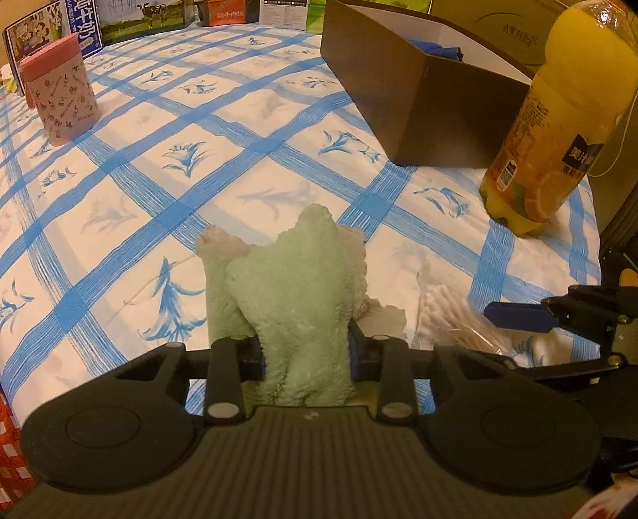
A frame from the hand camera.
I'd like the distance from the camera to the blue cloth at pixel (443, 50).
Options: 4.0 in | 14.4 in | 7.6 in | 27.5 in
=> 14.4 in
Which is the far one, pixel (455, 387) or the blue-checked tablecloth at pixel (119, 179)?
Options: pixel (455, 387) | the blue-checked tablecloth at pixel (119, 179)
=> the blue-checked tablecloth at pixel (119, 179)
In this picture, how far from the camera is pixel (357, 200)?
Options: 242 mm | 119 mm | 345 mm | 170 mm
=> 242 mm
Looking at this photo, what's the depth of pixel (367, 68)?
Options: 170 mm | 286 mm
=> 286 mm
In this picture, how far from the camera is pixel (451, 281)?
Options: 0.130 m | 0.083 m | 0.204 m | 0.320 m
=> 0.204 m
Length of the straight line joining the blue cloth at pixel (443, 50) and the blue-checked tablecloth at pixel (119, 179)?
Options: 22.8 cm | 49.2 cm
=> 49.2 cm
